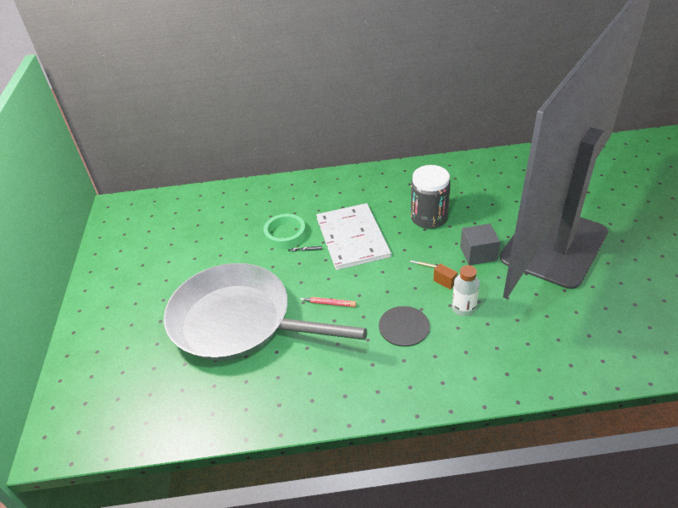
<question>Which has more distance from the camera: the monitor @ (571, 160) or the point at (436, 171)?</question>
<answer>the point at (436, 171)</answer>
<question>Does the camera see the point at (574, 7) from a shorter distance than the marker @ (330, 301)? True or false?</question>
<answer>false</answer>
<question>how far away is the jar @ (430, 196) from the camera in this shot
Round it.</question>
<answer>about 1.3 metres</answer>
